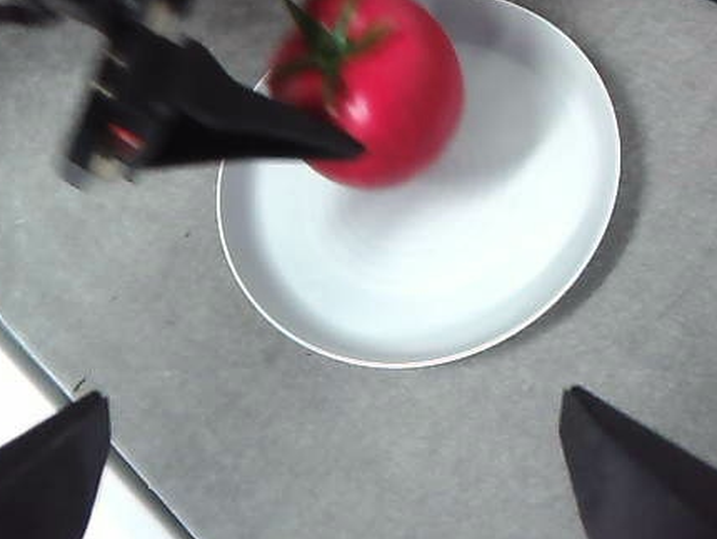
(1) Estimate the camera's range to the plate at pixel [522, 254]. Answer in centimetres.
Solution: 32.8cm.
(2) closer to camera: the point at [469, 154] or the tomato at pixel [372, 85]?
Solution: The tomato at pixel [372, 85] is nearer the lens.
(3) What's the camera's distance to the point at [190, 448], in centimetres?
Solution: Its depth is about 35.1cm.
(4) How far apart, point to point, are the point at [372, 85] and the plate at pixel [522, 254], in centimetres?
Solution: That's roughly 10.5cm.
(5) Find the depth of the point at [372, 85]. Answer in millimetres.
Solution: I'd say 274mm.
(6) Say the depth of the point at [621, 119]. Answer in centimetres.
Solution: I'd estimate 33.6cm.
